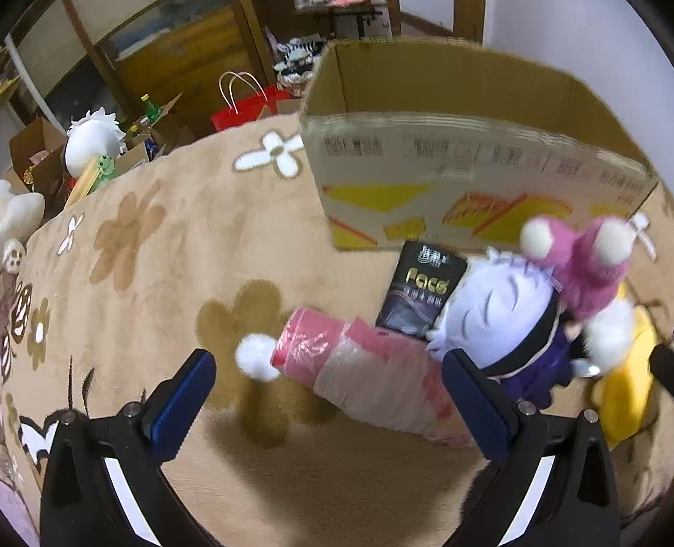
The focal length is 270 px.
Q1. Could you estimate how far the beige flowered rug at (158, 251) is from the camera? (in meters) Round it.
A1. Somewhere near 0.22 m.

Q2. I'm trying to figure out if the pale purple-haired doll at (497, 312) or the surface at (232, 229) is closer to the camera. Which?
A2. It's the pale purple-haired doll at (497, 312).

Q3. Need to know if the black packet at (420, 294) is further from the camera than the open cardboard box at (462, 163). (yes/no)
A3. Yes.

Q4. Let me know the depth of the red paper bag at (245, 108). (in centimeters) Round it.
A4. 62 cm.

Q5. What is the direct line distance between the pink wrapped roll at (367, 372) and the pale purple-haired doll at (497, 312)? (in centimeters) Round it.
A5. Best guess: 7 cm.

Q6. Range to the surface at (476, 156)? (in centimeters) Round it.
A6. I'd say 10 cm.

